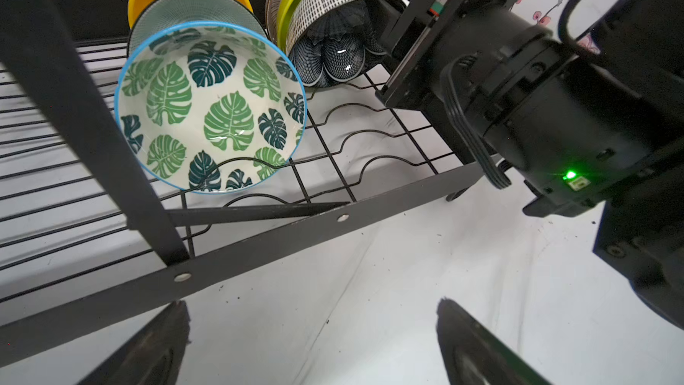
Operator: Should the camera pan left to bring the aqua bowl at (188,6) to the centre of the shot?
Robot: yes
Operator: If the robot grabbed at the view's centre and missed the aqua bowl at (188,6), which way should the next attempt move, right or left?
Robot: left
